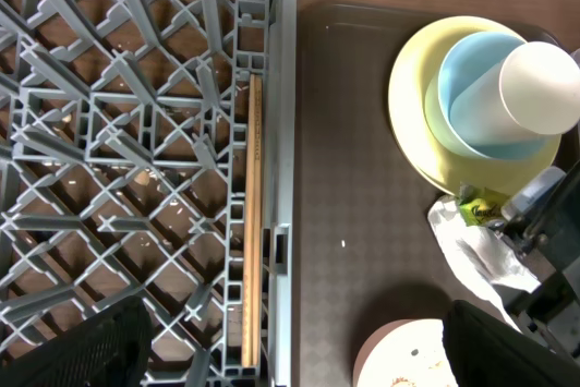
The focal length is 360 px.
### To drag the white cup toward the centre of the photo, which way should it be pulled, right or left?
left

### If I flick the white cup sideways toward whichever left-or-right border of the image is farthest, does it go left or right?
left

